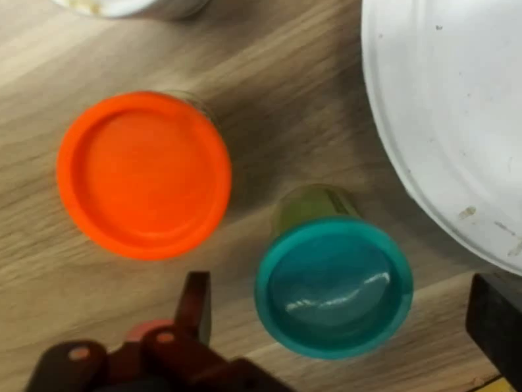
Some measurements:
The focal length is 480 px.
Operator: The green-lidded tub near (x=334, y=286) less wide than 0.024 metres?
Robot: No.
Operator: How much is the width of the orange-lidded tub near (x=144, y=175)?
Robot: 0.05 metres, roughly.
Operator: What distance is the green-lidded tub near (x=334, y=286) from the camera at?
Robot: Somewhere near 0.16 metres.
